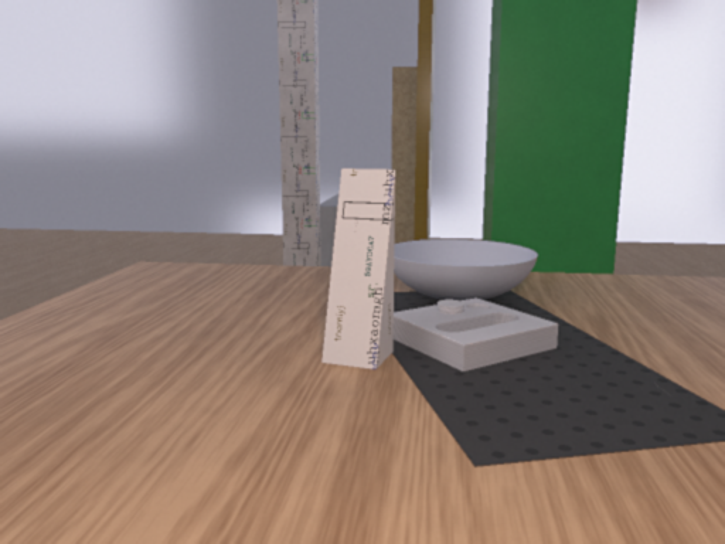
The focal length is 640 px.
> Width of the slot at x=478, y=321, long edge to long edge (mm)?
30 millimeters.
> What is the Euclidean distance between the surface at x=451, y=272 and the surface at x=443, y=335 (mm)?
161 millimeters.
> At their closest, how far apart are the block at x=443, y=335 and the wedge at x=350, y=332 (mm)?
21 millimeters.
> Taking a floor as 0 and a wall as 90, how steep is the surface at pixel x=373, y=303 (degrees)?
73°.
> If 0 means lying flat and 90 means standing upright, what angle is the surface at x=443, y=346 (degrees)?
89°.
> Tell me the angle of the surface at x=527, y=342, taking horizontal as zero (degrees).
90°.
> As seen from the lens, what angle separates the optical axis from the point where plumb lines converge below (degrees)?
78°.
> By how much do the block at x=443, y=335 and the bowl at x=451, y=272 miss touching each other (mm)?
31 millimeters.
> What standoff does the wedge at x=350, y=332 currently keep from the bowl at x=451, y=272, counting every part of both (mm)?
146 millimeters.
